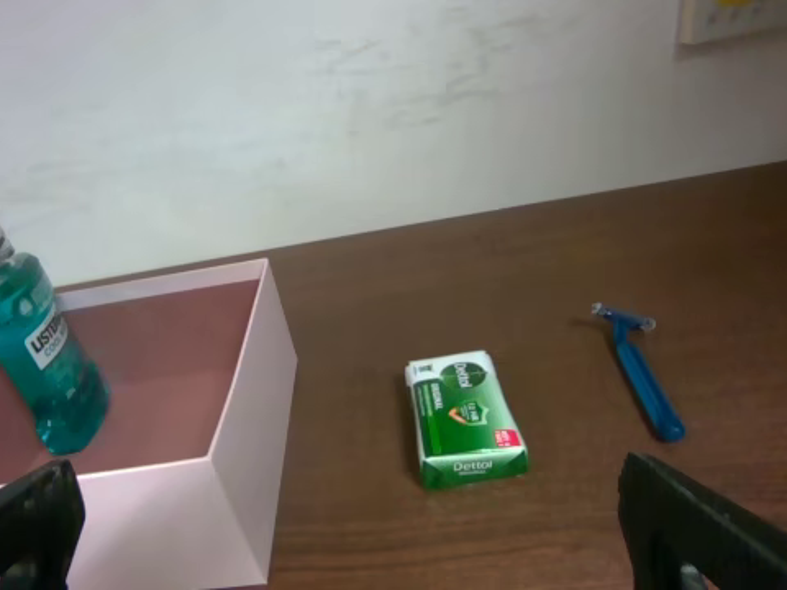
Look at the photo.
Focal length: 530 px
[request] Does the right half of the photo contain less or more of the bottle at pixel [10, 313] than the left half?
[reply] Less
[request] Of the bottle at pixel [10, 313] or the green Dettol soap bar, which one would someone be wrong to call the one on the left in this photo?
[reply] The green Dettol soap bar
